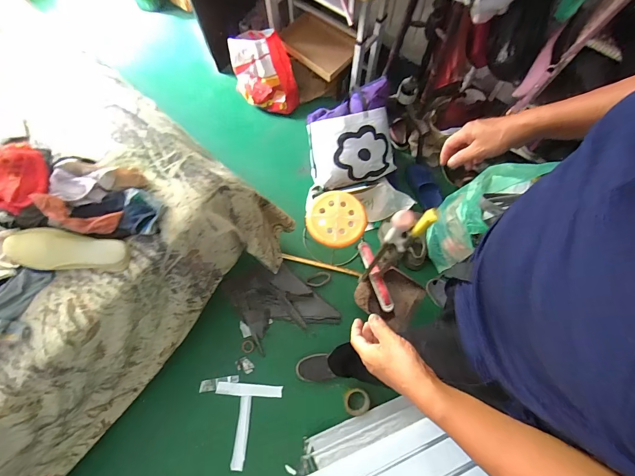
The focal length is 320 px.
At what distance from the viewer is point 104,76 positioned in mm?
1050

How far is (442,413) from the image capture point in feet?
1.255

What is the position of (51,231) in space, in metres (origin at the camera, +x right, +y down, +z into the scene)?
(-0.601, -0.014, 0.718)

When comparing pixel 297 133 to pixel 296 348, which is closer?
pixel 296 348

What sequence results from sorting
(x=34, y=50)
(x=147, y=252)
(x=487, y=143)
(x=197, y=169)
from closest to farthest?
(x=487, y=143) < (x=147, y=252) < (x=197, y=169) < (x=34, y=50)

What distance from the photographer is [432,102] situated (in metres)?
1.621

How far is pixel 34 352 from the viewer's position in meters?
0.699

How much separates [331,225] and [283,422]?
0.815 m

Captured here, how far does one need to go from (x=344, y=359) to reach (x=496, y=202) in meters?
0.795

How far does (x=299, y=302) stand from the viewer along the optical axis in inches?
54.55

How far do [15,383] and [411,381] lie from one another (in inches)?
32.34

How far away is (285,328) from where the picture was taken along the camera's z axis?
1371 millimetres

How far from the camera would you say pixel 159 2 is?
2107mm

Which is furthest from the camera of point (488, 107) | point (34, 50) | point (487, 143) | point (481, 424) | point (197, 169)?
point (488, 107)

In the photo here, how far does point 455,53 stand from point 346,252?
888 millimetres

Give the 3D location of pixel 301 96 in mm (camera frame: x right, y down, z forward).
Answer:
(-89, -782, 1758)

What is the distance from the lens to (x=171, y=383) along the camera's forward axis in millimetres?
1294

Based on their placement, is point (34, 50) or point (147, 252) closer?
point (147, 252)

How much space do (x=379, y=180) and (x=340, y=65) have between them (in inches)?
23.96

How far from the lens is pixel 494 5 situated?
0.768 metres

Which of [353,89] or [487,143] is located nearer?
[487,143]

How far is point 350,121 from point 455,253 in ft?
2.270

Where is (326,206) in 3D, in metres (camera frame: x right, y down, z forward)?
(0.037, -0.126, 1.280)
